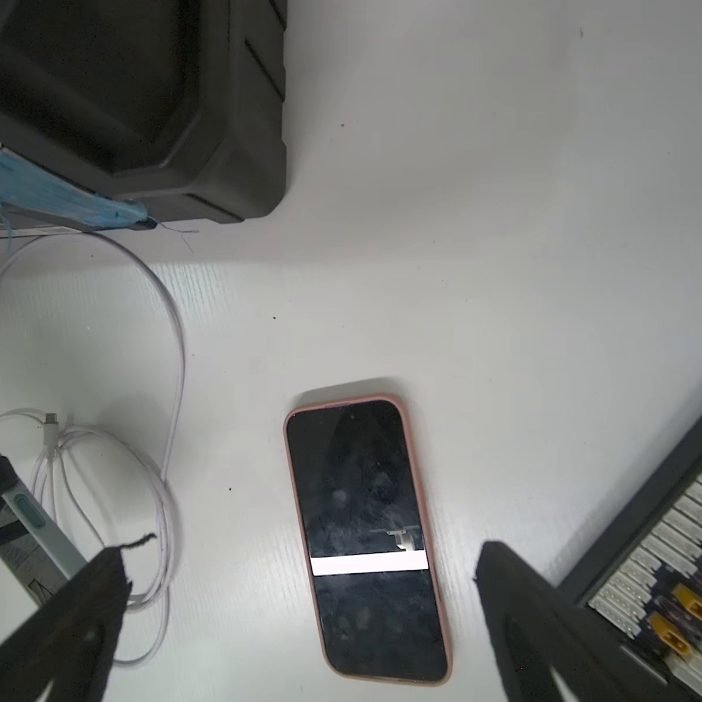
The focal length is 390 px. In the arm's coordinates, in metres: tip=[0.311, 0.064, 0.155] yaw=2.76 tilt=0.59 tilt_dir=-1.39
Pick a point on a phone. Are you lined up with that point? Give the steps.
Phone: pixel (353, 466)
Where the gripper would land: (382, 451)
Gap right in the picture ≈ -0.017 m
Gap up in the picture ≈ -0.009 m
Picture right, in the arm's axes = (cos(yaw), sin(yaw)) = (cos(2.76), sin(2.76)) = (-0.928, 0.372)
Picture up, in the arm's axes = (-sin(yaw), cos(yaw)) = (-0.372, -0.928)
Move = gap right × picture right + gap up × picture up = -0.017 × (-0.928, 0.372) + (-0.009) × (-0.372, -0.928) = (0.019, 0.002) m
New position = tip + move = (0.311, 0.064) + (0.019, 0.002) = (0.330, 0.066) m
Length of the move = √(0.019² + 0.002²) = 0.019 m
Lined up (within 0.02 m)? 0.019 < 0.02, so yes
